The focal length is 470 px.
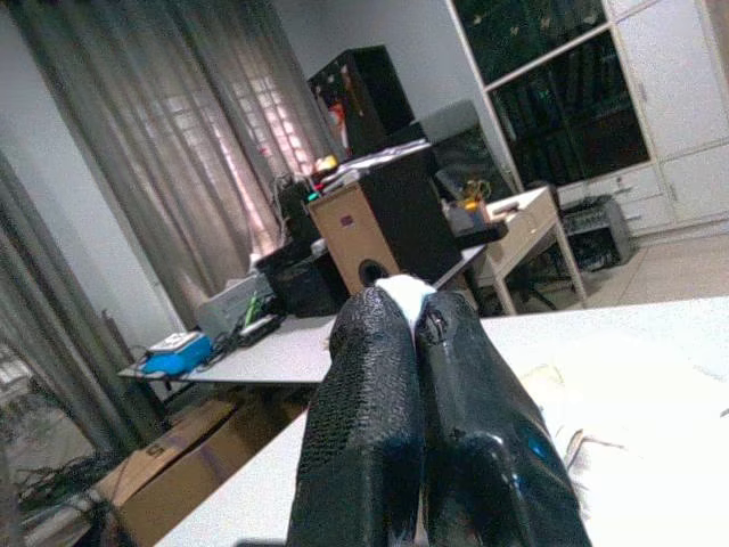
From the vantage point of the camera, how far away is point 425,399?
68mm

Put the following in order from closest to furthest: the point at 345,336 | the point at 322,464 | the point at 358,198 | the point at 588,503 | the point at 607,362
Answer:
the point at 322,464, the point at 345,336, the point at 588,503, the point at 607,362, the point at 358,198

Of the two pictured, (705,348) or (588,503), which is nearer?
(588,503)

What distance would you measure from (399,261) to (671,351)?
680 mm

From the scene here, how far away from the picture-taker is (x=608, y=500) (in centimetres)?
38.5

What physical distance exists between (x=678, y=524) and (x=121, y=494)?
1390 millimetres

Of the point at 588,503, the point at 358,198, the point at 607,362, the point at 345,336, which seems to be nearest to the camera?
the point at 345,336

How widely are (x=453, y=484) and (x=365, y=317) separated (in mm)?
31

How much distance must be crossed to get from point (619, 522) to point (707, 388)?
184 mm

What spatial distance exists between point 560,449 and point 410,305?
1.376 feet

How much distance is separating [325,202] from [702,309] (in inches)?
33.92

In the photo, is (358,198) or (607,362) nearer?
(607,362)

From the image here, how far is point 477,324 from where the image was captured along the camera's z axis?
8.2cm

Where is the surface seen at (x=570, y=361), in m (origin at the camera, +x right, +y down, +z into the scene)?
(0.243, 0.108, 0.552)

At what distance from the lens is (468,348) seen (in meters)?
0.07

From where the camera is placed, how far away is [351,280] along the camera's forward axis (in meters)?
1.30

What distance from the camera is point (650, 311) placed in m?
0.67

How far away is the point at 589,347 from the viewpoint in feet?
1.87

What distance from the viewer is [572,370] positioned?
0.54 m

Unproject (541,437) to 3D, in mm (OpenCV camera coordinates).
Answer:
(23, 22, 61)

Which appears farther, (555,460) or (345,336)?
(345,336)

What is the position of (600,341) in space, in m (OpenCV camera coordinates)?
(0.290, 0.087, 0.570)

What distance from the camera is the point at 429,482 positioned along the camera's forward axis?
65 mm
